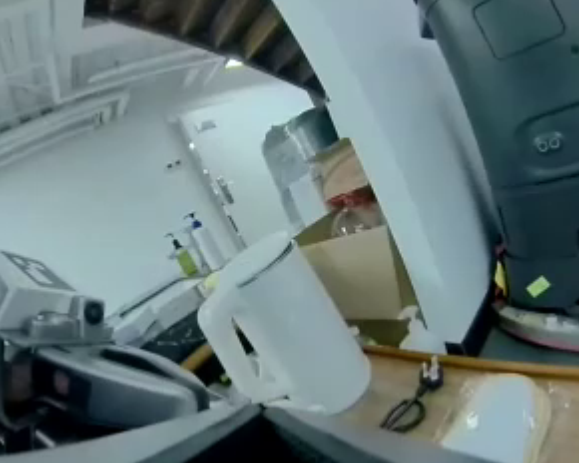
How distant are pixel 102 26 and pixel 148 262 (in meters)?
2.135

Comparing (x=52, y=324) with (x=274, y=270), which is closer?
(x=52, y=324)

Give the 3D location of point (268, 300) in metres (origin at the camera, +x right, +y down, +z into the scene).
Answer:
(-0.026, 0.087, 0.373)

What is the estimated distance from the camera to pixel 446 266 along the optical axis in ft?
2.428

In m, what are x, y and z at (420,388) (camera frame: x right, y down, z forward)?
(0.177, 0.204, 0.354)

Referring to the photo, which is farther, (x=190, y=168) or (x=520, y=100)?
(x=190, y=168)

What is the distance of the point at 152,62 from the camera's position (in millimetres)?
2582

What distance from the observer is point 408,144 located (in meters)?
0.722

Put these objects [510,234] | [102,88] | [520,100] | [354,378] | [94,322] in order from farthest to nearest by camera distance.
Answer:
1. [102,88]
2. [510,234]
3. [520,100]
4. [354,378]
5. [94,322]

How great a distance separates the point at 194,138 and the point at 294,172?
1.937 meters

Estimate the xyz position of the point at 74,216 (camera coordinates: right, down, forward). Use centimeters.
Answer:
(-210.6, -19.1, 259.4)

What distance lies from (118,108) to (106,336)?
3.404 meters

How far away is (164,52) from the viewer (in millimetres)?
2701

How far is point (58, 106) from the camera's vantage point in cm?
241.7

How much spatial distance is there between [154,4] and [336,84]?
1.959 metres

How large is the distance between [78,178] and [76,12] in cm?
167.0

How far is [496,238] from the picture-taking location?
1.001 metres

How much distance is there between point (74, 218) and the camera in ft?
8.498

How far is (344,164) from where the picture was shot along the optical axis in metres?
1.362

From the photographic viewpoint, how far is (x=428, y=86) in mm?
864

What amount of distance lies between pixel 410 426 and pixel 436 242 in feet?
1.678

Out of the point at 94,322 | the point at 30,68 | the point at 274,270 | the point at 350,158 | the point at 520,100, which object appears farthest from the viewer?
the point at 30,68

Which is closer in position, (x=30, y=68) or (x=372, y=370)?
(x=372, y=370)
